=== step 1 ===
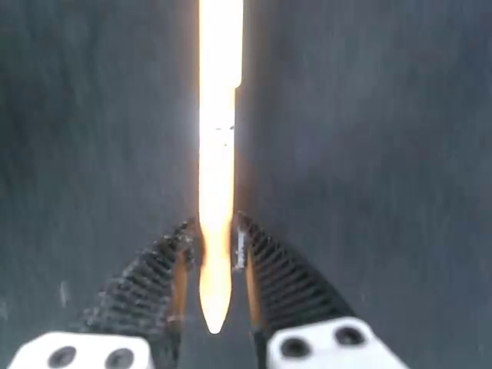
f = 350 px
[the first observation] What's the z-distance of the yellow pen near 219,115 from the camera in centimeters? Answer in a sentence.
The range from the camera to the yellow pen near 219,115 is 12.3 centimetres.
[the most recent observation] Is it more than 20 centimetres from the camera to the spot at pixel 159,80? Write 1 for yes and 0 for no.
0
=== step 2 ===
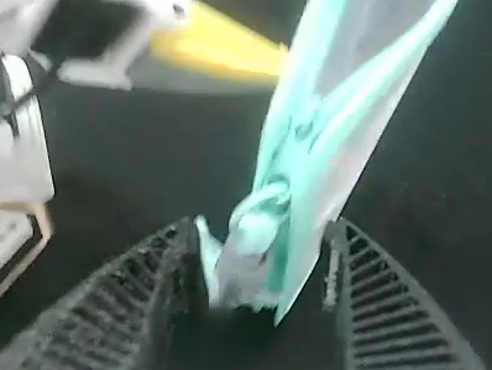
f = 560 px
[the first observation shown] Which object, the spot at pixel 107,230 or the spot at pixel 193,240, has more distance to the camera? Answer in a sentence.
Of the spot at pixel 107,230 and the spot at pixel 193,240, the one farther from the camera is the spot at pixel 107,230.
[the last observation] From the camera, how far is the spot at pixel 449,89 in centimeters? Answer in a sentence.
The spot at pixel 449,89 has a depth from the camera of 39.8 centimetres.
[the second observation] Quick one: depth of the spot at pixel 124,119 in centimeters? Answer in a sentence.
The spot at pixel 124,119 appears at a camera distance of 35.4 centimetres.
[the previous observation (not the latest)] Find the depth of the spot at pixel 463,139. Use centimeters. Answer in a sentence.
The scene depth at the spot at pixel 463,139 is 16.0 centimetres.
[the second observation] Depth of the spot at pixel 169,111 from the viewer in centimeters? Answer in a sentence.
The camera sees the spot at pixel 169,111 at a depth of 36.0 centimetres.
